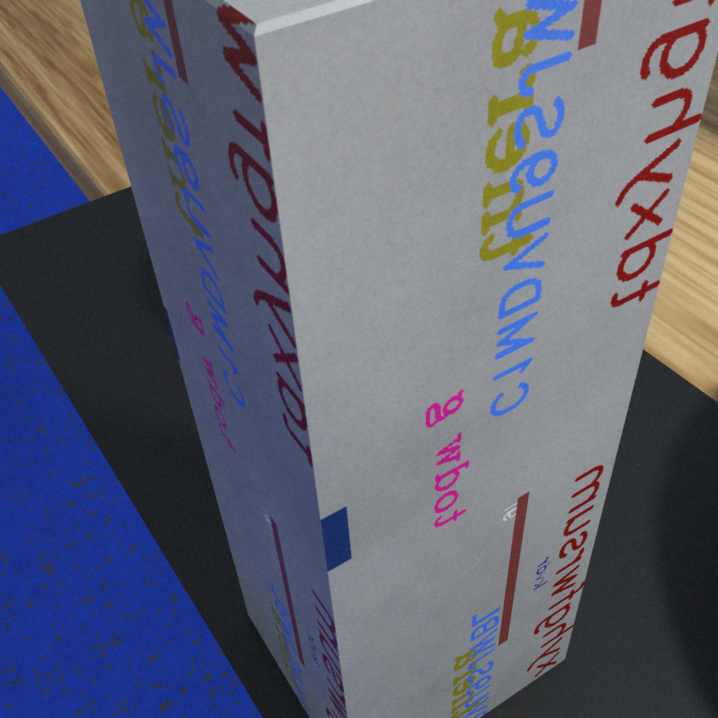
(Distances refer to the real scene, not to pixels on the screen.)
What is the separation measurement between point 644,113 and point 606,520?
197 millimetres

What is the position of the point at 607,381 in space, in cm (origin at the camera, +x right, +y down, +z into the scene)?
(4.9, 0.4, 16.8)

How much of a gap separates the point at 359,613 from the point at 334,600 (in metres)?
0.011

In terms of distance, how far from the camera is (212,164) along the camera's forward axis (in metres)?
0.113

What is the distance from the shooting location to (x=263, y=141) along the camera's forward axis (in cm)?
9.4

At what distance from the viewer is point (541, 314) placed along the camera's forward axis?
14.1 cm

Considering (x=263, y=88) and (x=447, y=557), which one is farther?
(x=447, y=557)

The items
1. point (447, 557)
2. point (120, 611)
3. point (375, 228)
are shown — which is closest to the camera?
point (375, 228)

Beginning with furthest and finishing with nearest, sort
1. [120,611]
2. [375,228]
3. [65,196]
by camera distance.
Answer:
1. [65,196]
2. [120,611]
3. [375,228]

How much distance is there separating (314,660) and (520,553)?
55mm

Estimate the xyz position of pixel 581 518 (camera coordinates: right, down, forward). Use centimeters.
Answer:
(5.3, 3.8, 20.2)

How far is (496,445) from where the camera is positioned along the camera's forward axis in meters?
0.159

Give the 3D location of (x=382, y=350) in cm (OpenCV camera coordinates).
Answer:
(0.3, -0.1, 12.4)

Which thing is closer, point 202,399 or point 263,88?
point 263,88

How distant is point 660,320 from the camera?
1.201 ft

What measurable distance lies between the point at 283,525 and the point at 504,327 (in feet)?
0.206

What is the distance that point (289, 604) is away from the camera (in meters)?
0.200

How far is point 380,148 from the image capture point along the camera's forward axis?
10.2cm

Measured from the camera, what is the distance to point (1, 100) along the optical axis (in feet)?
8.441

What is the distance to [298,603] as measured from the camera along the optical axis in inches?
7.47

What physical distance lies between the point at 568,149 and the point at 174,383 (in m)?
0.258

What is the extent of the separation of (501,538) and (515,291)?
70 millimetres
